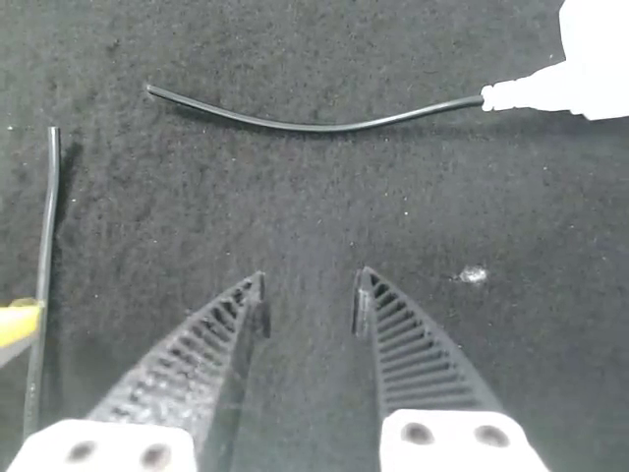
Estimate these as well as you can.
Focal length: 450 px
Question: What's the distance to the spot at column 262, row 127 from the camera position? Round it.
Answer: 18 cm.

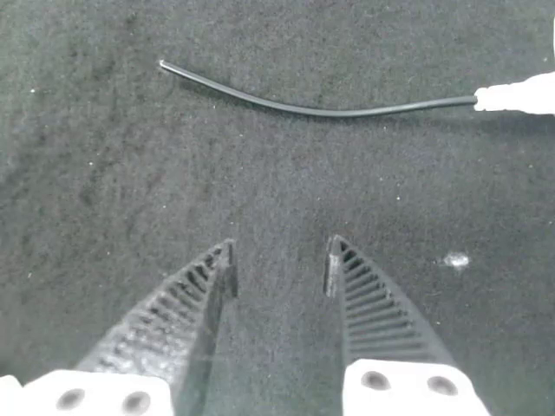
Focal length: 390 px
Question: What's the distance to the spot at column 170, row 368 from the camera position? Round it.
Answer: 8 cm.

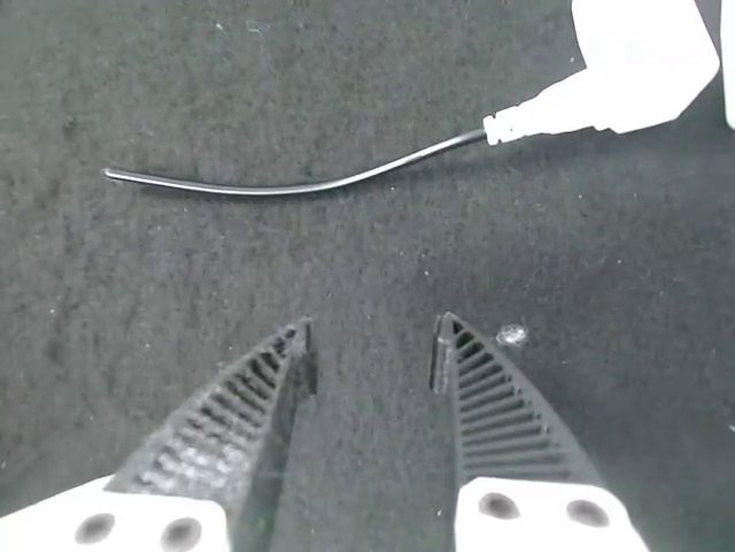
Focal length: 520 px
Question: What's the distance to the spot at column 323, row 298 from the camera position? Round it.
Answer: 17 cm.

